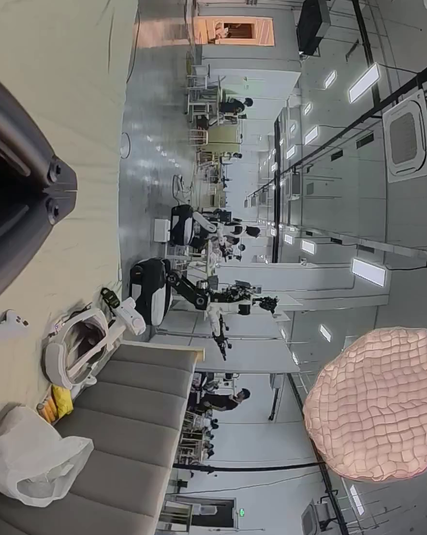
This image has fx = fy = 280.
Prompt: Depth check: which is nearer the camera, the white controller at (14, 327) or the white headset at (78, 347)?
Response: the white controller

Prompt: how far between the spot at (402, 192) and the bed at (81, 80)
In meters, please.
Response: roughly 6.51m

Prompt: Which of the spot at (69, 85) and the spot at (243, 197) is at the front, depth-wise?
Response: the spot at (69, 85)

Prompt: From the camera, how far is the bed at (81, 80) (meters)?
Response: roughly 0.62m

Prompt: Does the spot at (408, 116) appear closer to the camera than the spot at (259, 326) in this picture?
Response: yes

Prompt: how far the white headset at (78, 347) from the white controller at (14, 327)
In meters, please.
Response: roughly 0.35m

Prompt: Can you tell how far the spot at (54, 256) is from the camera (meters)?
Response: roughly 0.66m

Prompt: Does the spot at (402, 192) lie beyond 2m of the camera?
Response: yes

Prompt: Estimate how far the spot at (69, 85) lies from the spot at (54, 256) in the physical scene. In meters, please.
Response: roughly 0.48m

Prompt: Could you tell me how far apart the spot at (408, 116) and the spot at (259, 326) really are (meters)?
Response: roughly 3.44m

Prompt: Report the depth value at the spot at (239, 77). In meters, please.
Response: roughly 5.89m

